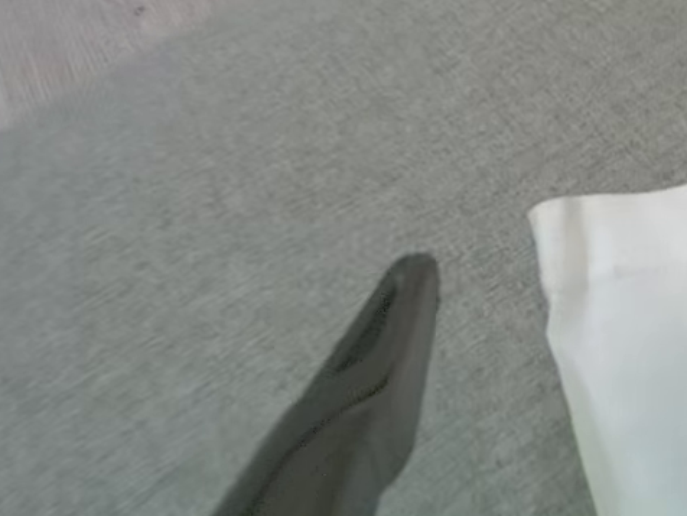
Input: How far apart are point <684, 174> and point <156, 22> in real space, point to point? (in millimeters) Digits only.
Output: 640
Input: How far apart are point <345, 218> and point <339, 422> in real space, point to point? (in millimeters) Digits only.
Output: 82
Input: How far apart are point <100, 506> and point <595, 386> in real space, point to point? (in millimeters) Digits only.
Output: 95
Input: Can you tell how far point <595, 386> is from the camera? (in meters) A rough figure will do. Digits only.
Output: 0.12
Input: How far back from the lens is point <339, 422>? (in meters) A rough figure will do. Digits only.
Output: 0.08
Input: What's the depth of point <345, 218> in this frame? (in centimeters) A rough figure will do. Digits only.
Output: 16
